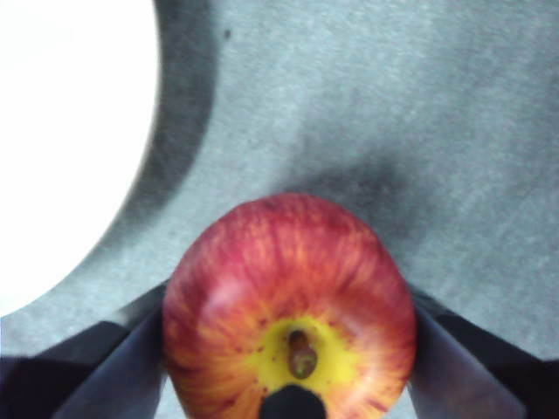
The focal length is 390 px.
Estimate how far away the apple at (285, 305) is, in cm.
9.6
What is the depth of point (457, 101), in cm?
14.8
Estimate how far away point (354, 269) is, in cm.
9.1
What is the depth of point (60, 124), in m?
0.172
